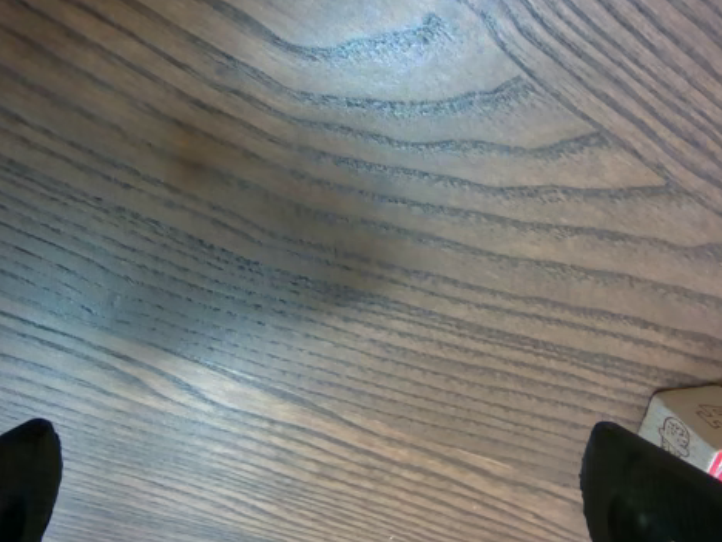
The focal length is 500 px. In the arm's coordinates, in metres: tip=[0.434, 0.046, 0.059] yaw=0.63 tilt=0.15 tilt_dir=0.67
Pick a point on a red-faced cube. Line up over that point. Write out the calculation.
Red-faced cube: pixel (701, 423)
Going straight down, the gripper lands at: (279, 287)
Offset right in the picture ≈ 0.153 m
Offset up in the picture ≈ -0.056 m
Picture right, in the arm's axes = (cos(yaw), sin(yaw)) = (cos(0.63), sin(0.63)) = (0.808, 0.589)
Picture up, in the arm's axes = (-sin(yaw), cos(yaw)) = (-0.589, 0.808)
Move = offset right * picture right + offset up * picture up = 0.153 * (0.808, 0.589) + (-0.056) * (-0.589, 0.808) = (0.157, 0.045) m
New position = tip + move = (0.434, 0.046) + (0.157, 0.045) = (0.591, 0.091) m
Distance to move = sqrt(0.157^2 + 0.045^2) = 0.163 m
Already lined up (within 0.02 m)? 0.163 >= 0.02, so no
